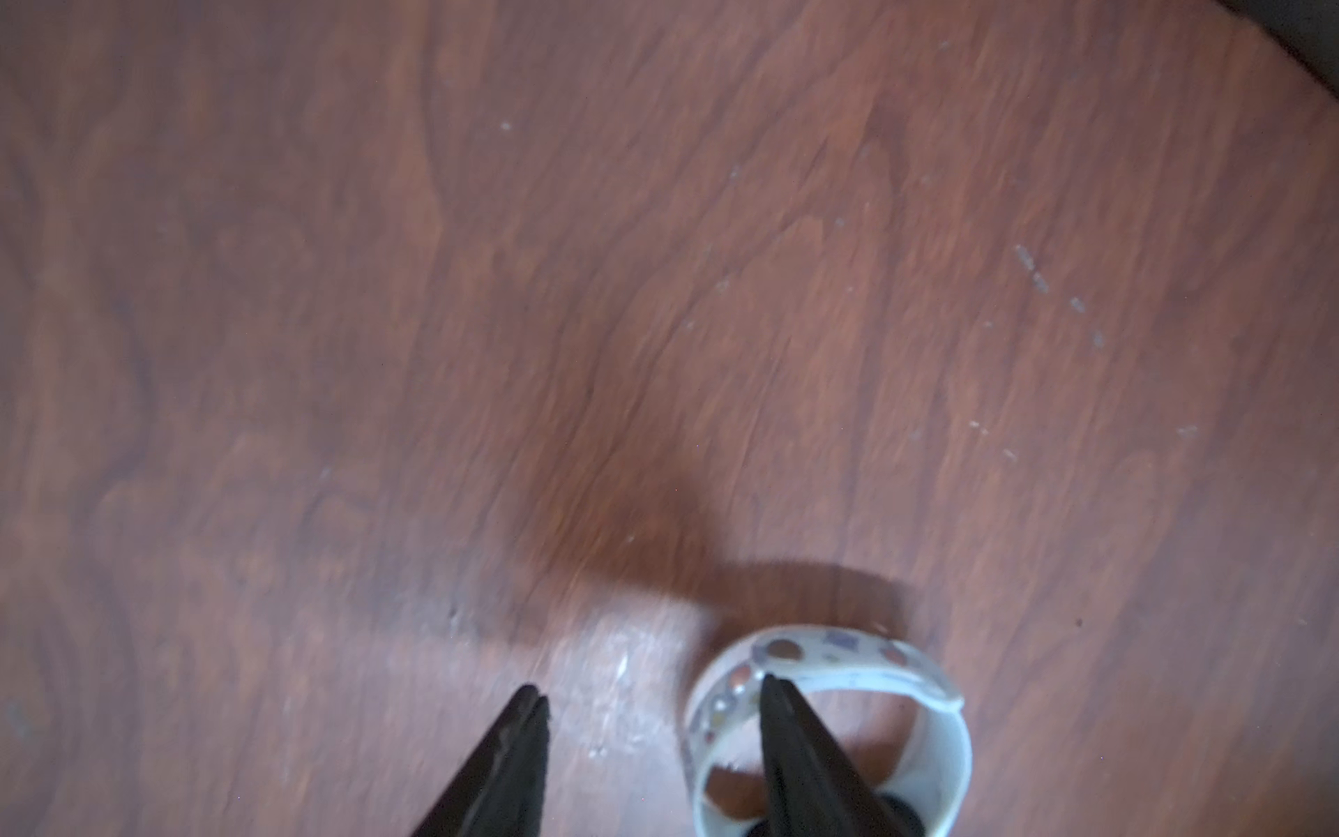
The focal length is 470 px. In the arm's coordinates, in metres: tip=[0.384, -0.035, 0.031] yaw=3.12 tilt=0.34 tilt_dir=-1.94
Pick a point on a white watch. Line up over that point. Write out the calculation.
White watch: pixel (834, 656)
Spot straight below the gripper: (654, 639)
Gap right in the picture ≈ 0.040 m
Gap up in the picture ≈ 0.000 m
Picture right, in the arm's axes = (cos(yaw), sin(yaw)) = (cos(3.12), sin(3.12)) = (-1.000, 0.022)
Picture up, in the arm's axes = (-sin(yaw), cos(yaw)) = (-0.022, -1.000)
Move = gap right × picture right + gap up × picture up = 0.040 × (-1.000, 0.022) + 0.000 × (-0.022, -1.000) = (-0.040, 0.001) m
Goal = tip + move = (0.384, -0.035) + (-0.040, 0.001) = (0.344, -0.034) m
Length of the move = √((-0.040)² + 0.001²) = 0.040 m
Lined up to begin with (within 0.02 m)? 0.040 ≥ 0.02, so no
